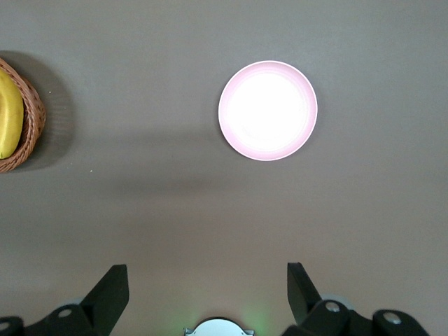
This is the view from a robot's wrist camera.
Quick one: fingertip distance to the pink plate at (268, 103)?
Options: 44.7 centimeters | 29.3 centimeters | 19.2 centimeters
-> 44.7 centimeters
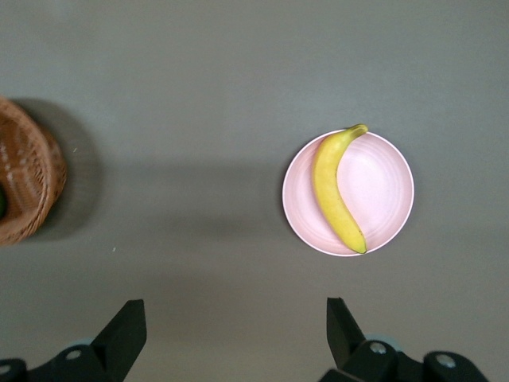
Quick one: fingertip distance to the pink plate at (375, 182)?
Options: 38.2 centimeters | 17.4 centimeters | 8.0 centimeters
-> 38.2 centimeters
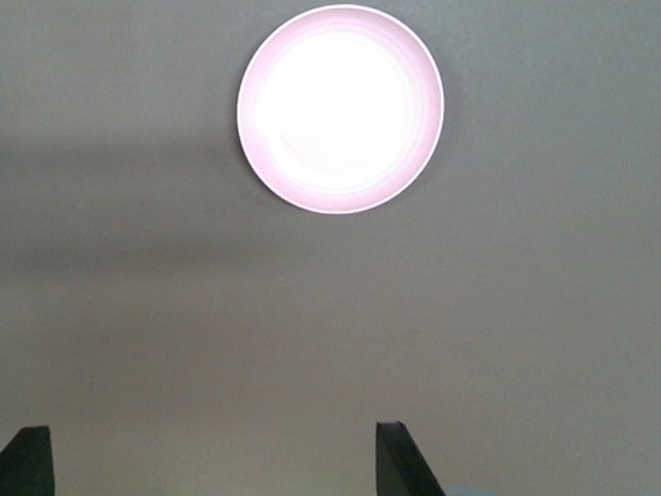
Quick one: fingertip distance to the pink plate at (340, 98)?
Options: 43.4 centimeters | 28.4 centimeters
-> 43.4 centimeters
